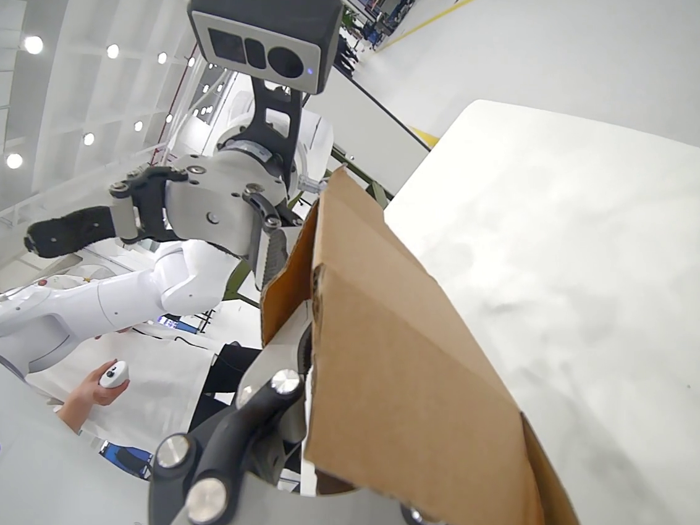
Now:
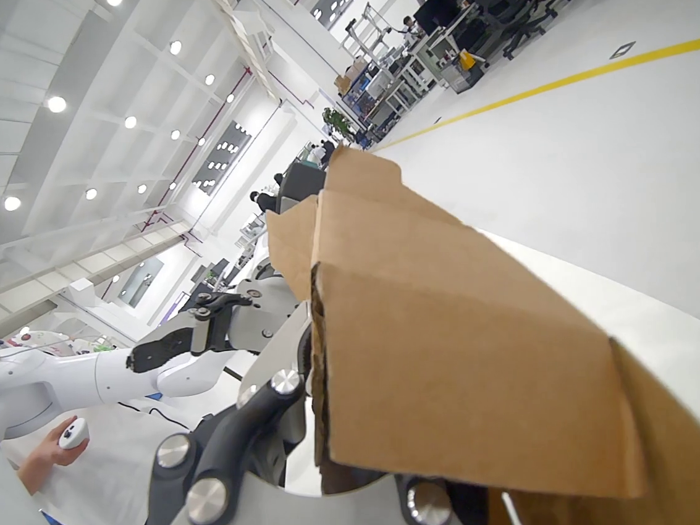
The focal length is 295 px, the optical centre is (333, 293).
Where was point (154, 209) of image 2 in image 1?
[155, 147]
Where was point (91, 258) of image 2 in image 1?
hidden
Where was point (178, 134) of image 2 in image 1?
[165, 57]
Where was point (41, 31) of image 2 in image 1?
out of view
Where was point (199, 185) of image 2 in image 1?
[196, 114]
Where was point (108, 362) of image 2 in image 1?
[110, 289]
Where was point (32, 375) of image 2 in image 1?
[39, 309]
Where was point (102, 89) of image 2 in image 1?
[76, 18]
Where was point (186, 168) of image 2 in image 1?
[180, 95]
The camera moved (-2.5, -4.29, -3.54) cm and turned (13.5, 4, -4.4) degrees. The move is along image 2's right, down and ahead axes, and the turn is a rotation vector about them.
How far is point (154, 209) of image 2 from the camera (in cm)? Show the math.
Match in image 1: (155, 147)
Lens distortion: small
Without the rotation = (155, 147) rotated by (-13.5, -4, 4.4) degrees = (152, 209)
Parallax in x = 152 − 154 = -2 px, too small to triangulate
Depth ≈ 634.5 cm
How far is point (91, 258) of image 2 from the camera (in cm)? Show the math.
Match in image 1: hidden, so can't triangulate
Depth ≈ 543.0 cm
